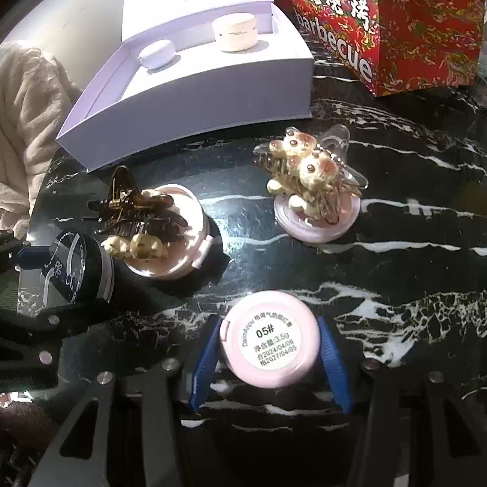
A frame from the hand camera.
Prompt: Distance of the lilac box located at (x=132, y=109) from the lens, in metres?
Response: About 0.122 metres.

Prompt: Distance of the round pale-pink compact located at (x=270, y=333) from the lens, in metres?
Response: About 0.103 metres.

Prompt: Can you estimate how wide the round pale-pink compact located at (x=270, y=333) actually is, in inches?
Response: Something like 1.8 inches.

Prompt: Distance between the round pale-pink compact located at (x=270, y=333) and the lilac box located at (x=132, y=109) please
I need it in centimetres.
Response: 17.9 centimetres

